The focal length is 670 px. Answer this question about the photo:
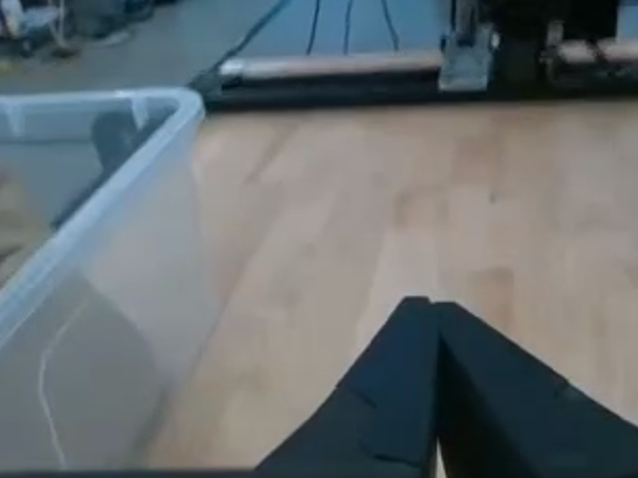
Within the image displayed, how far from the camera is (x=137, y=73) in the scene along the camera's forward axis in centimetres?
364.7

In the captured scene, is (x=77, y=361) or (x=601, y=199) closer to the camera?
(x=77, y=361)

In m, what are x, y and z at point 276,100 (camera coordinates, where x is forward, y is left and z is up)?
(0.745, 0.047, 0.155)

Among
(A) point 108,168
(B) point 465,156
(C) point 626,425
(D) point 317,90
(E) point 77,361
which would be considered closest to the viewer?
(C) point 626,425

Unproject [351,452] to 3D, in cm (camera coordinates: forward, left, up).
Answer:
(6.1, -0.3, -1.9)

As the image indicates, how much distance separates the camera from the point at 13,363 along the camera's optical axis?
10.56 inches

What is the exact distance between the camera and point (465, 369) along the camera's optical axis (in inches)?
3.13

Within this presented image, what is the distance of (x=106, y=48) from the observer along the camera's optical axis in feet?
13.68

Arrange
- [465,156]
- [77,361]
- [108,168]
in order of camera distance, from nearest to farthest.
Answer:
[77,361] < [108,168] < [465,156]

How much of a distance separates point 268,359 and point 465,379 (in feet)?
1.13

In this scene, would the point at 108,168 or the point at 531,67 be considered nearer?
the point at 108,168

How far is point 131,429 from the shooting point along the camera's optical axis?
0.36 m

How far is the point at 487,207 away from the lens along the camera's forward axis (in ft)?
1.69

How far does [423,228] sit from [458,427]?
1.412 feet

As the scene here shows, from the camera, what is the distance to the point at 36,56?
4252mm

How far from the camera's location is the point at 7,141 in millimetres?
439

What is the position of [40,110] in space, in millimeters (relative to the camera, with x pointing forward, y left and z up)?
(428, 175, 81)

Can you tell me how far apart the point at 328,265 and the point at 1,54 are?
4.63m

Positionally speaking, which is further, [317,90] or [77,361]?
[317,90]

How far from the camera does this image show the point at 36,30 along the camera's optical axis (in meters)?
4.28

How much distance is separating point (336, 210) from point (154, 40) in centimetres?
395.6

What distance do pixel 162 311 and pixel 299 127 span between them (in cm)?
36.4

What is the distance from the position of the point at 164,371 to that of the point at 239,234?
0.17 m
